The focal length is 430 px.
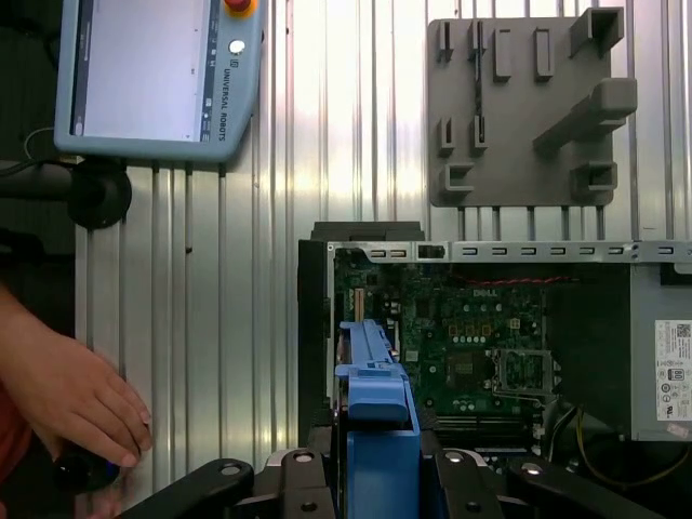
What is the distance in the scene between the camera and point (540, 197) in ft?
1.596

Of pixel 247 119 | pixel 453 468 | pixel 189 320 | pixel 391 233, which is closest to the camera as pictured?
pixel 453 468

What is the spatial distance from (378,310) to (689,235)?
1.206ft

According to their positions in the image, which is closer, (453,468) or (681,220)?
(453,468)

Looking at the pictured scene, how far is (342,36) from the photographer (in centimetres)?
50.4

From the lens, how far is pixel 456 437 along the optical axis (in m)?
0.463

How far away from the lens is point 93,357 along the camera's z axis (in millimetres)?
488

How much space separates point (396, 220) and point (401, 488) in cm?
39.3

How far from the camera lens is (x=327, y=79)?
0.503 meters

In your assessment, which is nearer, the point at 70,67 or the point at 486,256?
the point at 486,256

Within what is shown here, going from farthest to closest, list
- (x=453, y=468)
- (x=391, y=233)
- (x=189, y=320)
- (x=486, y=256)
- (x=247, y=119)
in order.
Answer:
(x=189, y=320) → (x=247, y=119) → (x=391, y=233) → (x=486, y=256) → (x=453, y=468)

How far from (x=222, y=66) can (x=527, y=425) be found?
0.515 metres

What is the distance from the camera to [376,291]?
475 millimetres

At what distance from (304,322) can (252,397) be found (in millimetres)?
220

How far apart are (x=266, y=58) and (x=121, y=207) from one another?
245 mm

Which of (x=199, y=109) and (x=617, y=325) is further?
(x=199, y=109)

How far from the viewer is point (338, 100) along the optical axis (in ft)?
1.648

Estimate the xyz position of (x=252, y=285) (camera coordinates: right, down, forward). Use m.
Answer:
(-0.107, 0.024, 0.502)

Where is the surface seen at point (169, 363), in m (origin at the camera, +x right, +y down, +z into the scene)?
(-0.206, 0.115, 0.503)

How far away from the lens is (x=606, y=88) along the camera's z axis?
0.348 m

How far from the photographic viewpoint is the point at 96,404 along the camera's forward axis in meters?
0.458

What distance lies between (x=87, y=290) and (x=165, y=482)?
24.6 cm

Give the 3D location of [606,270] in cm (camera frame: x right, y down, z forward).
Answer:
(22.4, 0.4, 36.4)
